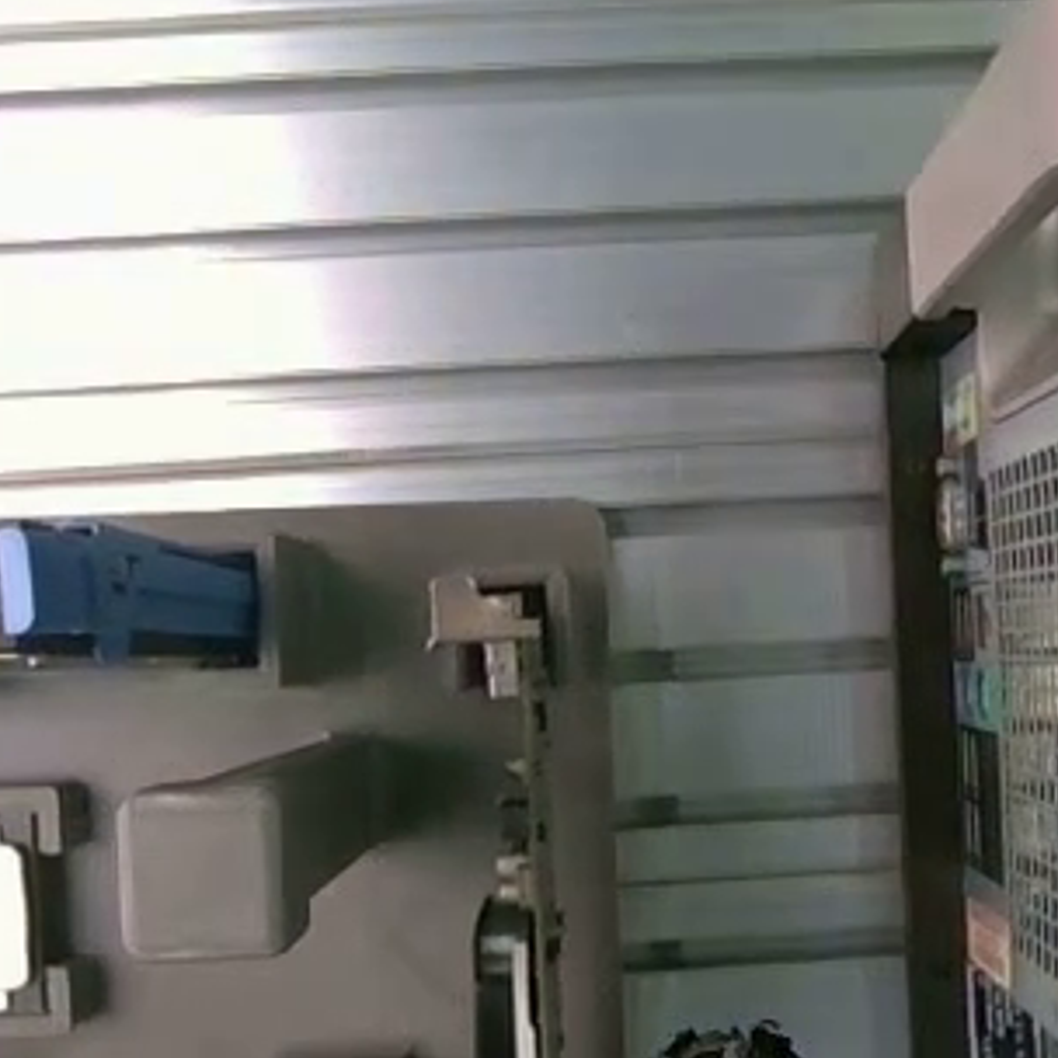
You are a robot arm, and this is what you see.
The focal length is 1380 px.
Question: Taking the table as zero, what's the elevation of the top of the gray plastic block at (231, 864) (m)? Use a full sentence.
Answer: Measured up from the table, the highest point of the gray plastic block at (231, 864) is at 0.141 m.

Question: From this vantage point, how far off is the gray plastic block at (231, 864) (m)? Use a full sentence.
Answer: The camera sees the gray plastic block at (231, 864) at a depth of 0.228 m.

